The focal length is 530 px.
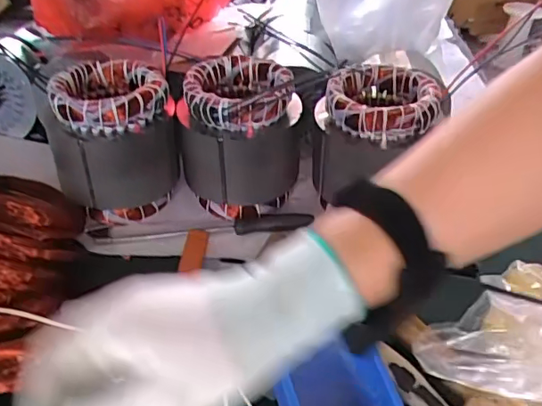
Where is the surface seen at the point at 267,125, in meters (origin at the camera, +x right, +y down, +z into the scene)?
(-0.004, -0.097, 0.657)

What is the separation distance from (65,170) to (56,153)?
0.077ft

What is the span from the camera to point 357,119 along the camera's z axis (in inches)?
24.46

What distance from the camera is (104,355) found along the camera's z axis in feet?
0.83

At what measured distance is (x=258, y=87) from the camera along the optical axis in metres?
0.72

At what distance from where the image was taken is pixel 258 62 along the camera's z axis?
0.71 metres

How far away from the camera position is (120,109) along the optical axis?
60.8cm

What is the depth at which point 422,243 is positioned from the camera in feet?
0.93

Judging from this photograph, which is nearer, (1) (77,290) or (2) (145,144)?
(1) (77,290)

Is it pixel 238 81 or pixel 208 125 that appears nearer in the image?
pixel 208 125

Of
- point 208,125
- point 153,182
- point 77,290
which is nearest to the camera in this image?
point 77,290

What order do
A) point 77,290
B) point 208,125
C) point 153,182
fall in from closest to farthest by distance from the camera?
point 77,290 → point 208,125 → point 153,182

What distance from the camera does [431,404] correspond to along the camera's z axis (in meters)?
0.47

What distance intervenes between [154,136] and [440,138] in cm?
45.2

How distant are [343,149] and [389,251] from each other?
0.38 metres

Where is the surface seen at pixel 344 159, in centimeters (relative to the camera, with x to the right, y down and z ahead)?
(9.0, -5.3, 64.5)

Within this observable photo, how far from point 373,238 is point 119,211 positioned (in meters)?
0.48

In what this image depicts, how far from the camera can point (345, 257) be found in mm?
270

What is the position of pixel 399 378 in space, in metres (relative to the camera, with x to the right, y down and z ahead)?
(0.120, 0.164, 0.492)

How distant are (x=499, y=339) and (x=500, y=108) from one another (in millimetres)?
261

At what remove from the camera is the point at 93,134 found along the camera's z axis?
0.62 m

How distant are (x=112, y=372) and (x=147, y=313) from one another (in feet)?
0.10

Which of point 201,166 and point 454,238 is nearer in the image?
point 454,238
